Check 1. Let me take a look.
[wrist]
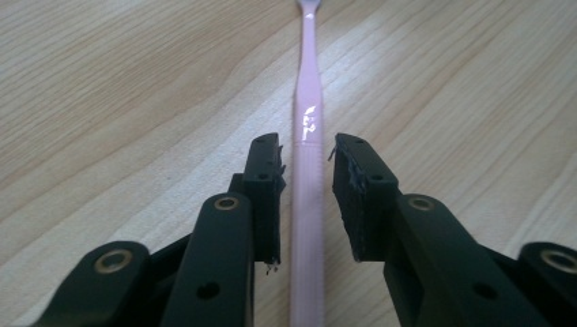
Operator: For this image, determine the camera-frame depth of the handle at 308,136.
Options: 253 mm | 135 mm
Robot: 135 mm
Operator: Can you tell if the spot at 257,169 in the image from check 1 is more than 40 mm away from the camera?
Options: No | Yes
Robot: Yes
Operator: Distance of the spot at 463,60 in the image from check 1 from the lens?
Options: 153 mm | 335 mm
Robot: 153 mm
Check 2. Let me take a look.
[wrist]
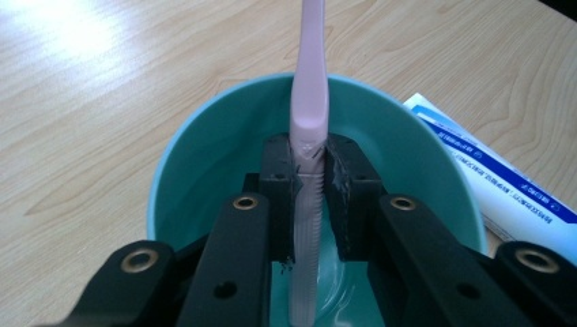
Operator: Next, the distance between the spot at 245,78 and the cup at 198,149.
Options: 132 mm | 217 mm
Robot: 132 mm
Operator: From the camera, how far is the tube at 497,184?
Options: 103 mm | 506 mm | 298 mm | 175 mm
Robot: 175 mm
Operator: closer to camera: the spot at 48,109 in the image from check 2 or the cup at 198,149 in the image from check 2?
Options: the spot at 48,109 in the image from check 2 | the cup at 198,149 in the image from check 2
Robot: the cup at 198,149 in the image from check 2
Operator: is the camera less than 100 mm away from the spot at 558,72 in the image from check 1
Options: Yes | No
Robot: No
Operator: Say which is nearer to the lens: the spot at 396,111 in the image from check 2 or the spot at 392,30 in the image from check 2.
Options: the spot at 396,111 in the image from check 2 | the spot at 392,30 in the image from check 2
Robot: the spot at 396,111 in the image from check 2
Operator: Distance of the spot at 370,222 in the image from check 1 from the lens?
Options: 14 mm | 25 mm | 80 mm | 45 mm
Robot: 80 mm
